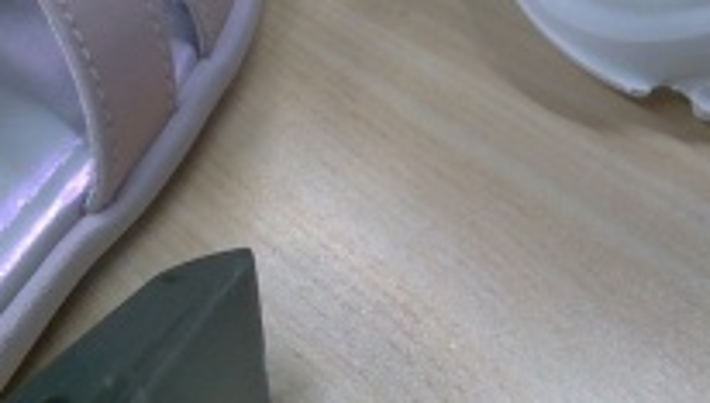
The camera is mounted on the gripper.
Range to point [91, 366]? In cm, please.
roughly 6.8 cm

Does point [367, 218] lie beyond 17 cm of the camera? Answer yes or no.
no

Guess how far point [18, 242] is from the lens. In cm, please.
roughly 10.9 cm

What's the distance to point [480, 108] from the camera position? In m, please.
roughly 0.123 m

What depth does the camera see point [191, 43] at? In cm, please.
roughly 12.2 cm

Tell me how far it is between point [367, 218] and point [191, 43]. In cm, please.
roughly 3.8 cm

